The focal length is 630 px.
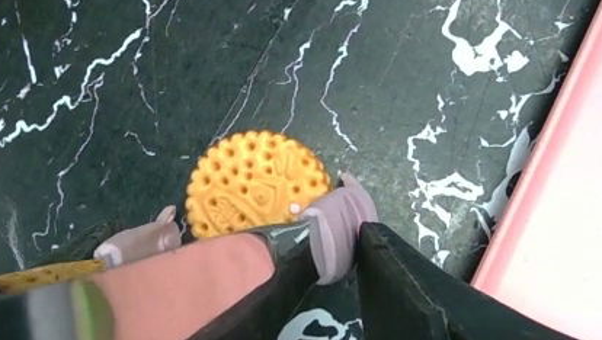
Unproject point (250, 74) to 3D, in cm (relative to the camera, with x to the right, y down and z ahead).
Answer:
(-1.8, -3.3, 21.9)

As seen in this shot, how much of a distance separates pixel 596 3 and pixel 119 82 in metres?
0.166

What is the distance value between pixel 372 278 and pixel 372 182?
8.7cm

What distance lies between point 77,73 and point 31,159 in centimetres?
3.5

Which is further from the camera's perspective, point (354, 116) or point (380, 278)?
point (354, 116)

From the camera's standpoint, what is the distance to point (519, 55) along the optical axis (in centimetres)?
21.5

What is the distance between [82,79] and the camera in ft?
0.726

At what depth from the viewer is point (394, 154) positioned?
0.213 m

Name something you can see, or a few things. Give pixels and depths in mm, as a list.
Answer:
- round orange cookie (256, 185): 203 mm

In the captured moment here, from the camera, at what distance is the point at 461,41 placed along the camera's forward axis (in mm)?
216

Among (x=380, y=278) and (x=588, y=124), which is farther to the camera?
(x=588, y=124)

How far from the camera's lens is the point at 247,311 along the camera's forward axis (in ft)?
0.353

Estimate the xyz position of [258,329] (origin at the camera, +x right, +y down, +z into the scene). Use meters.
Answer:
(-0.008, 0.028, 0.112)

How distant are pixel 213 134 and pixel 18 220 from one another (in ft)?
0.247

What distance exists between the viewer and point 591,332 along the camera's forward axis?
0.659 feet

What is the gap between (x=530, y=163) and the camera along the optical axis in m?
0.199

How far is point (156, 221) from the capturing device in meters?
0.214

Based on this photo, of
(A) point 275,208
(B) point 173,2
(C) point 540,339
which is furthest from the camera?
(B) point 173,2
